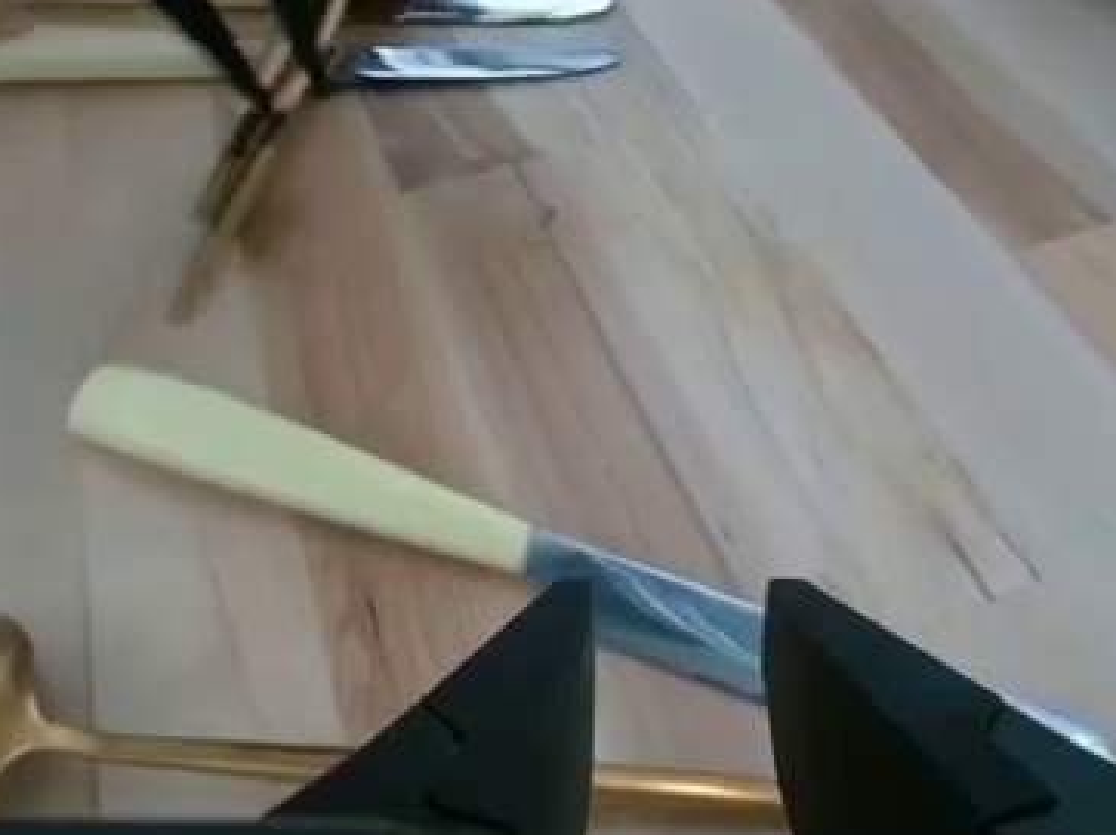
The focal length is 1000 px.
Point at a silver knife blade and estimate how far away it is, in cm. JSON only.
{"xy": [374, 63], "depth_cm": 31.1}
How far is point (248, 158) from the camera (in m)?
0.286
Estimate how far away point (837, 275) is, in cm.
24.1
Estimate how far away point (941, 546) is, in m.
0.194
